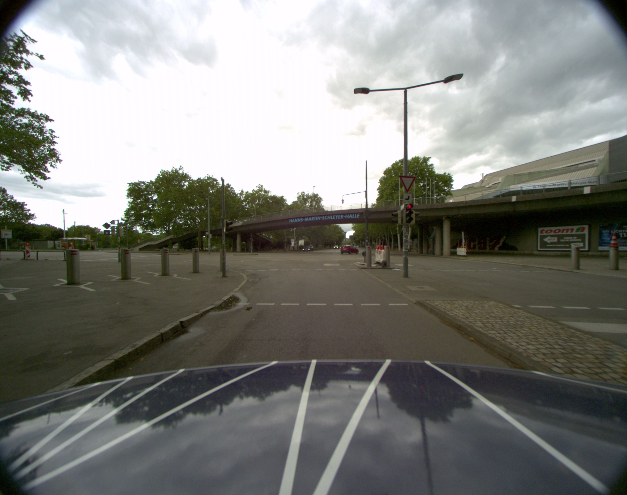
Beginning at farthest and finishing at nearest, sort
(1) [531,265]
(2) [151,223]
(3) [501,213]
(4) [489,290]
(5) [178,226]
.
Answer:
(2) [151,223]
(5) [178,226]
(3) [501,213]
(1) [531,265]
(4) [489,290]

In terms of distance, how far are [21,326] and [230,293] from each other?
4.45 metres

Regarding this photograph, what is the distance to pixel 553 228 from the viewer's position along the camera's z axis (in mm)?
24438

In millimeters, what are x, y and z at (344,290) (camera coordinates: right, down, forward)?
(1086, 1462, 8003)

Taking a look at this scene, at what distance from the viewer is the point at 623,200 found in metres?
18.2

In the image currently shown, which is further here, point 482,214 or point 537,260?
point 482,214

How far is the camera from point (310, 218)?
35536 mm

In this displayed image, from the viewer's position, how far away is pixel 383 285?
8598mm

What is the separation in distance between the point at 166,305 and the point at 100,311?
1340mm

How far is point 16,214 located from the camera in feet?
168

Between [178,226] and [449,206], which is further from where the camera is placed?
[178,226]

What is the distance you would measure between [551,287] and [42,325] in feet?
48.2

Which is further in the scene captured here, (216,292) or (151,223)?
(151,223)

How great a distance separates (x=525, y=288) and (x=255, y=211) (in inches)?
1940

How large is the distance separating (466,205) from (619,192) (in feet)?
34.4

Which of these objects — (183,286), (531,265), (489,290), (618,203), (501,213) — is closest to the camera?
(489,290)

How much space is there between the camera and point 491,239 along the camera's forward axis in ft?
110

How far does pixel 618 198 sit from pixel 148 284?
111ft

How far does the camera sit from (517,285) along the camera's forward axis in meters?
8.48

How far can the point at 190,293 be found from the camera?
7649mm

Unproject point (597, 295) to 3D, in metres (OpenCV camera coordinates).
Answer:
(8.82, 1.42, 6.86)

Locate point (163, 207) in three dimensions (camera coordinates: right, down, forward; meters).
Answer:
(-33.30, -9.25, 48.42)

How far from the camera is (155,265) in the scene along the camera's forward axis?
1738 cm
